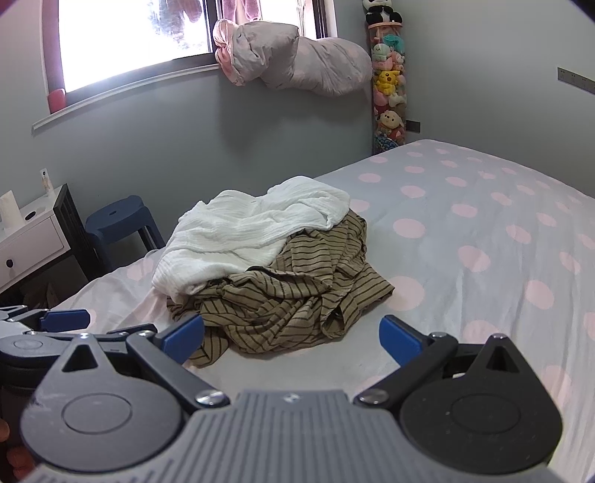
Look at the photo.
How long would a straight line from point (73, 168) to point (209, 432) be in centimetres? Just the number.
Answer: 130.0
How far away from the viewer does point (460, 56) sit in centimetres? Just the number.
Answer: 124.5
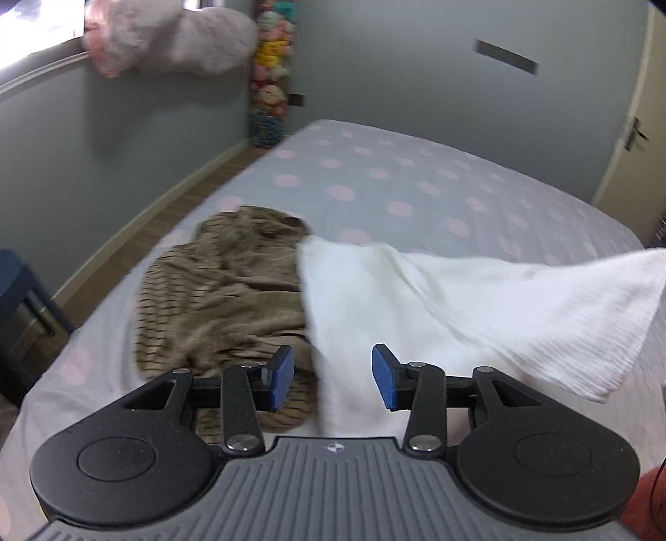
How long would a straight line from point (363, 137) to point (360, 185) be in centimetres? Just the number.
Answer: 43.4
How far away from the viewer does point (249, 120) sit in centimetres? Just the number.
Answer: 186.2
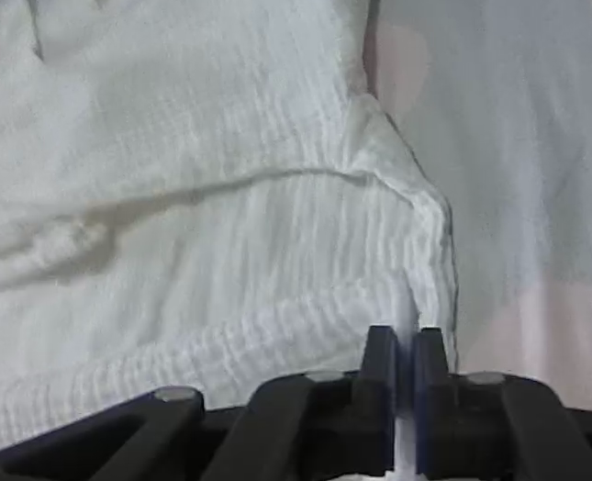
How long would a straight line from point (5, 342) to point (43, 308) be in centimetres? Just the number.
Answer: 3.2
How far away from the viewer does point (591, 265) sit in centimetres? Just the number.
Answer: 22.6
